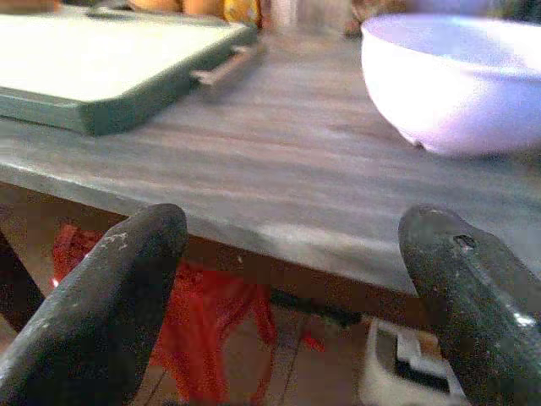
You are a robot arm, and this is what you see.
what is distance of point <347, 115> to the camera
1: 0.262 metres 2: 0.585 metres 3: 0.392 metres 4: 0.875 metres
1
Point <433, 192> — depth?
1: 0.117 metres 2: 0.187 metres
2
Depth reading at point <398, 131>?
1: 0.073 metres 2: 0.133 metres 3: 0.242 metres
3
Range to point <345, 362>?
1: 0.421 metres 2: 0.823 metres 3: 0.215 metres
2
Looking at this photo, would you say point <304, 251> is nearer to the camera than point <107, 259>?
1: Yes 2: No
2
